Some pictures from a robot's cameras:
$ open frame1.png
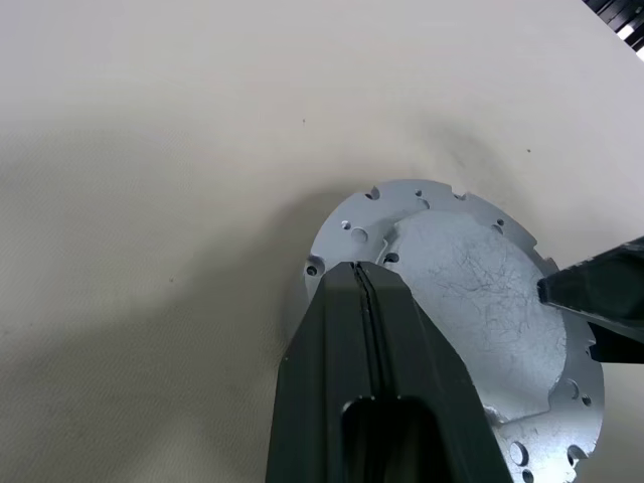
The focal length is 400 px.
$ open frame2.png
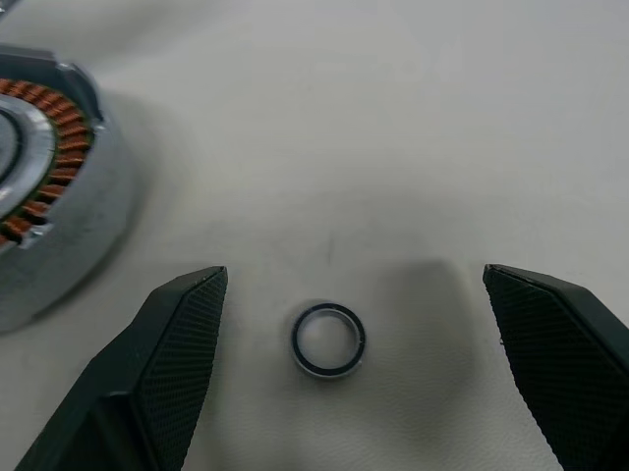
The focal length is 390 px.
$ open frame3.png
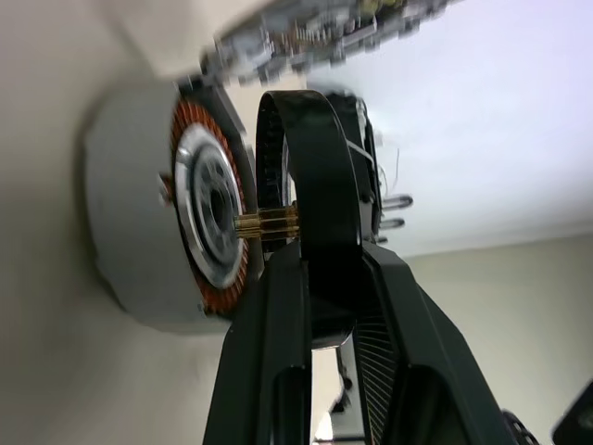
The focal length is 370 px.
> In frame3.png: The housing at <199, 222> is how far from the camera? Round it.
12 centimeters
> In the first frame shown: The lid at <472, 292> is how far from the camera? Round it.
11 centimeters
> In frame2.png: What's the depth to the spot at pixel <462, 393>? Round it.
9 centimeters
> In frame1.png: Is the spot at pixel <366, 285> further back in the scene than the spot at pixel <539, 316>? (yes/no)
no
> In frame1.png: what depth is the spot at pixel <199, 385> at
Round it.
11 centimeters
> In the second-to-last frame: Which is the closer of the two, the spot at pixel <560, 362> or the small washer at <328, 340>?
the spot at pixel <560, 362>
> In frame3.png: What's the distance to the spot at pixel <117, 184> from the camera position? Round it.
10 centimeters
